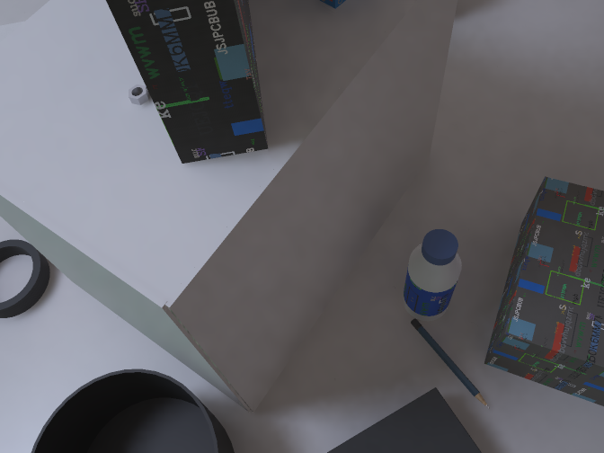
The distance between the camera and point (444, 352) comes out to 57.0 cm.
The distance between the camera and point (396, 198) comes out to 65.5 cm.
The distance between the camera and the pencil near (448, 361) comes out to 56.5 cm.
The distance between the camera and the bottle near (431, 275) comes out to 50.9 cm.
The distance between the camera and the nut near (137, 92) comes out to 39.4 cm.
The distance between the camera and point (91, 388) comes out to 50.0 cm.
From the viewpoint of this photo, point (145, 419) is 56.3 cm away.
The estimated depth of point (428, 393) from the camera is 51.6 cm.
